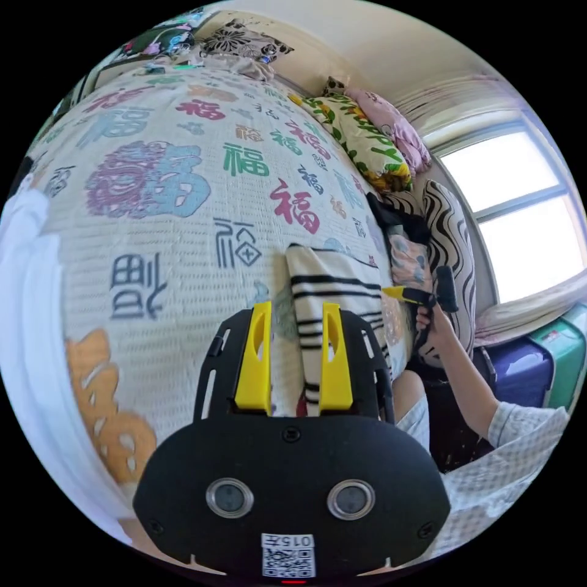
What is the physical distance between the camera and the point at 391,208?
0.676m

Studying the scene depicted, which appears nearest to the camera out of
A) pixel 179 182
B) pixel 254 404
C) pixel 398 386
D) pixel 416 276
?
pixel 254 404

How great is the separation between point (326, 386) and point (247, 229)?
0.213 m

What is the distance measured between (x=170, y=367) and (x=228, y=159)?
0.313m

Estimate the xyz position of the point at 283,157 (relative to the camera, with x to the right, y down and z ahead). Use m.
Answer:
(-0.029, -0.318, 0.306)

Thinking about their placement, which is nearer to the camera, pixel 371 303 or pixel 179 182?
pixel 179 182

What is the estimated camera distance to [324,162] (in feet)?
1.436

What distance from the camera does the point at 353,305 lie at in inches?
11.19

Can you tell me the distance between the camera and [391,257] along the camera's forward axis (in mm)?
575

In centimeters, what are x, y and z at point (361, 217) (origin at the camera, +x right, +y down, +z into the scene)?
(20.7, -25.9, 48.8)

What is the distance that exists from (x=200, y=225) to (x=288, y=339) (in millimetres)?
180

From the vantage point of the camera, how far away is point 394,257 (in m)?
0.567

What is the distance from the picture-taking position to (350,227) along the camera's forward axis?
1.356ft

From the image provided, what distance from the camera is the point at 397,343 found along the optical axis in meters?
0.455

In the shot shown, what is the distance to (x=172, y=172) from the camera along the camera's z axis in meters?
0.155

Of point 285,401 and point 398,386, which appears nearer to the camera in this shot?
point 285,401

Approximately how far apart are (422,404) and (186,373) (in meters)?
0.572

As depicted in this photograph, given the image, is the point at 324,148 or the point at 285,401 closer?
the point at 285,401

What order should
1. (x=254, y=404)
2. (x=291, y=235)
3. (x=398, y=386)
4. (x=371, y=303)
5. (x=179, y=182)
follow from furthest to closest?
(x=398, y=386), (x=371, y=303), (x=291, y=235), (x=179, y=182), (x=254, y=404)

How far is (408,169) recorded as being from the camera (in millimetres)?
682

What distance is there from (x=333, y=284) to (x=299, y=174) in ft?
0.874

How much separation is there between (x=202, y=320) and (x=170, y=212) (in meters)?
0.131

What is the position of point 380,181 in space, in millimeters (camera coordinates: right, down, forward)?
(483, -679, 786)
